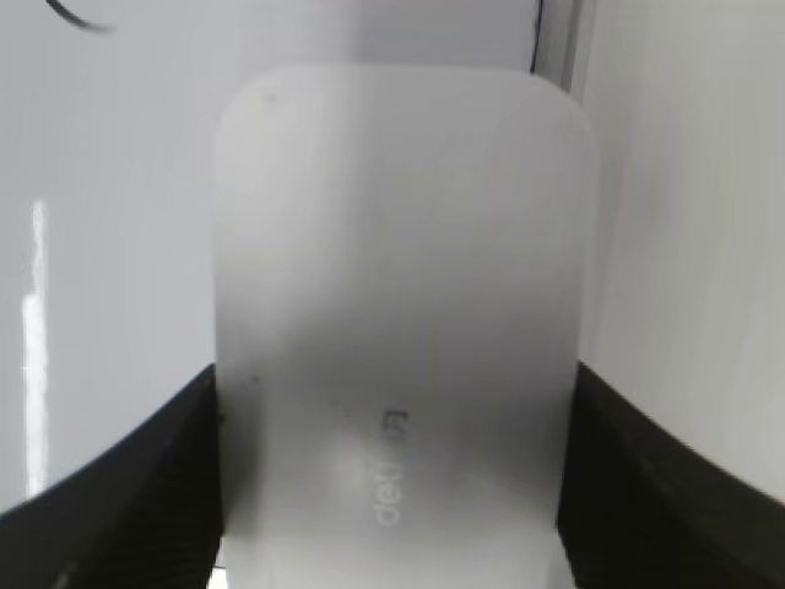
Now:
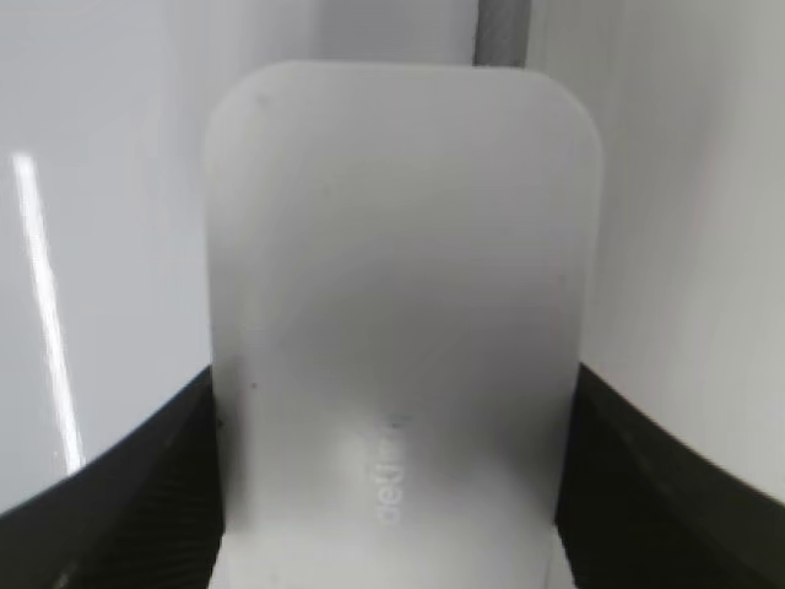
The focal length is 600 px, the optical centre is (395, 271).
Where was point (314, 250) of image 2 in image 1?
out of view
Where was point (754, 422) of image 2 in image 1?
out of view
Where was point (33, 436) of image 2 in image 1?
[129, 221]
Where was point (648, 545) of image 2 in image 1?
on the gripper
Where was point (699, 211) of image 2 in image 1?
[755, 23]
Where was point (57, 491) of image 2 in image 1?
on the gripper
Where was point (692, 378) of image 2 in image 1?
[749, 184]
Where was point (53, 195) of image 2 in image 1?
out of view
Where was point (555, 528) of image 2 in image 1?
on the gripper
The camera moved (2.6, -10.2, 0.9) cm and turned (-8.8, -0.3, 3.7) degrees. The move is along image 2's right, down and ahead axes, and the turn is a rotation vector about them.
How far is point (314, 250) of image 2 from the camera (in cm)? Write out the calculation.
Same point in image 1: out of view, so can't triangulate
Depth by eye ≈ 9.9 cm
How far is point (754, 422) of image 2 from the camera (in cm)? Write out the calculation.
Same point in image 1: out of view, so can't triangulate
Depth by eye ≈ 19.2 cm
